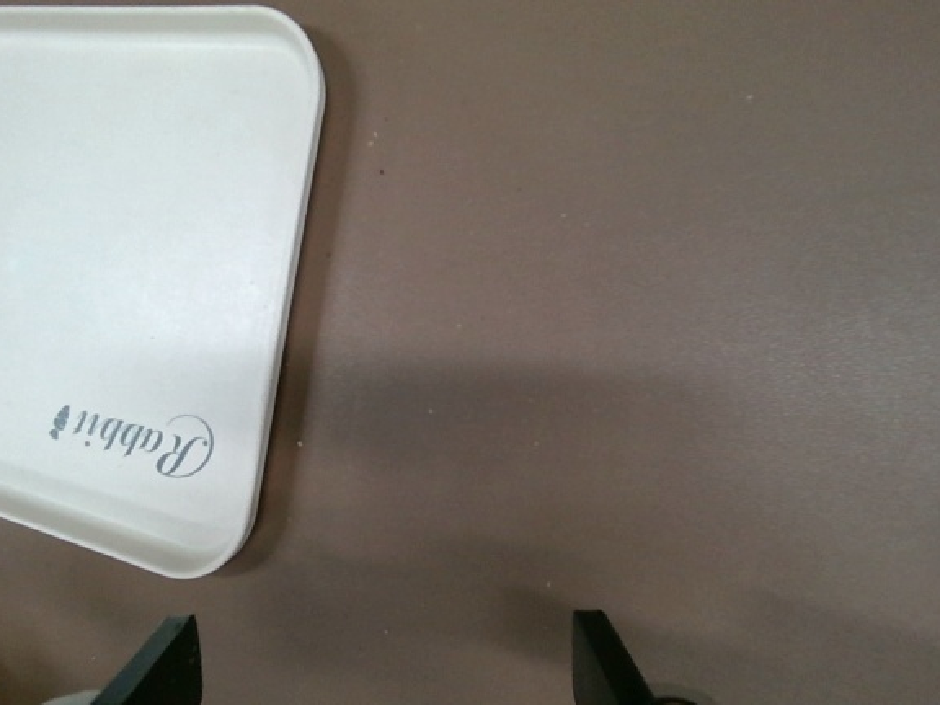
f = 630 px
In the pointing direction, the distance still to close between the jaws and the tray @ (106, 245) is 12 centimeters.
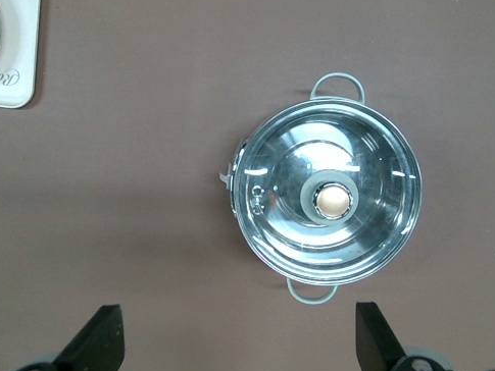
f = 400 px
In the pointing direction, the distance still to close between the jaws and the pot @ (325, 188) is 29 centimeters.
